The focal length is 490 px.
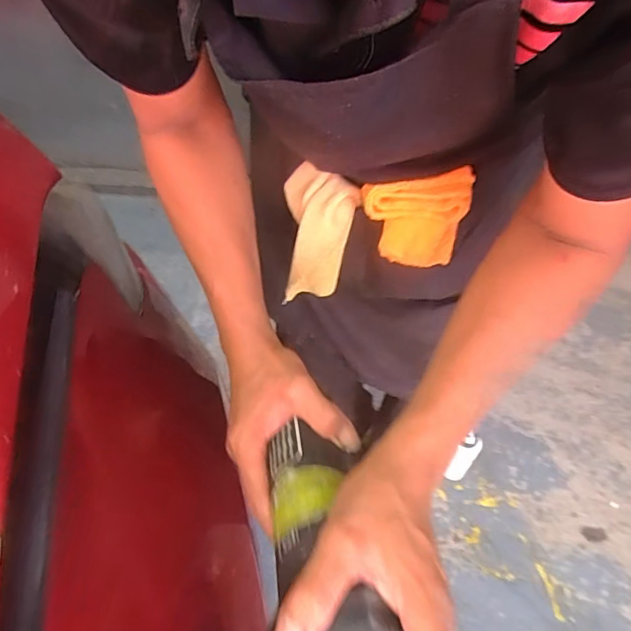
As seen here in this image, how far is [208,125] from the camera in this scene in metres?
0.44

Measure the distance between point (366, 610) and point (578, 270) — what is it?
10.55 inches

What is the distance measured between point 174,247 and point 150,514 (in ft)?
4.63

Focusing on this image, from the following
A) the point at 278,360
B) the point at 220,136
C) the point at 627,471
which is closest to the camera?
the point at 278,360

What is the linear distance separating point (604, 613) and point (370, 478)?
112.7 cm

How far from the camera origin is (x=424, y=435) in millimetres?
313

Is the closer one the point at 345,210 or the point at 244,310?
the point at 244,310

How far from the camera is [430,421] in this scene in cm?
31.7

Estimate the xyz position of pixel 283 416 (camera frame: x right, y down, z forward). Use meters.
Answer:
(-0.024, 0.077, 0.375)

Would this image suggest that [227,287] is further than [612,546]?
No

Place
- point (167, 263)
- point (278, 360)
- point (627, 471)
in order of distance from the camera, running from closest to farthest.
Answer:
point (278, 360) < point (627, 471) < point (167, 263)

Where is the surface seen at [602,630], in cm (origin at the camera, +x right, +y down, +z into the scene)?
(61.2, 67.2, 104.9)

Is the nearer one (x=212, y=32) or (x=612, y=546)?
(x=212, y=32)

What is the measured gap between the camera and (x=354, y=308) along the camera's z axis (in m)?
0.66

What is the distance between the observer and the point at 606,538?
1.18m

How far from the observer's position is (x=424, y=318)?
2.059ft

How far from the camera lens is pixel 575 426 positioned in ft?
4.37

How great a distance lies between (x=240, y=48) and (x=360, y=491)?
0.853 feet

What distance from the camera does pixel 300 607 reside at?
0.801 feet

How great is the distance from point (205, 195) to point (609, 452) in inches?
52.32

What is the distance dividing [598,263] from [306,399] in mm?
235

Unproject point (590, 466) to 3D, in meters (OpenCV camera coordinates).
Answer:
(0.706, 0.388, 1.263)

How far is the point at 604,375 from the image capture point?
1.47m
